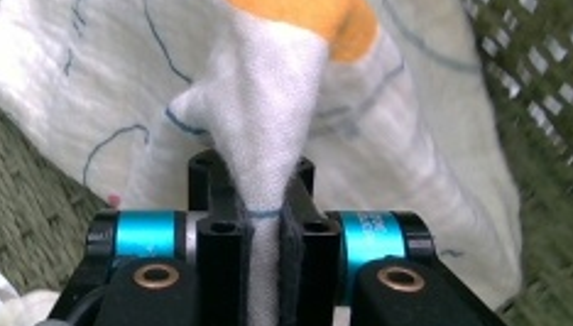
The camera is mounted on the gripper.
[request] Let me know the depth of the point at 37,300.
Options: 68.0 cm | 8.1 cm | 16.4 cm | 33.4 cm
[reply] 16.4 cm
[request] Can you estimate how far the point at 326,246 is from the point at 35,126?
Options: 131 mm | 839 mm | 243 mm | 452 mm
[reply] 131 mm
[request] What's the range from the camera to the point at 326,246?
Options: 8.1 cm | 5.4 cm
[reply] 8.1 cm
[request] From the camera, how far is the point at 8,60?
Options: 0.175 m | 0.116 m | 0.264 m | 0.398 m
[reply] 0.175 m
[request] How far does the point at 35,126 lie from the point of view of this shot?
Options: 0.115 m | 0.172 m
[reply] 0.172 m
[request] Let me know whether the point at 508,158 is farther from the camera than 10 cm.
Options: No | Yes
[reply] Yes
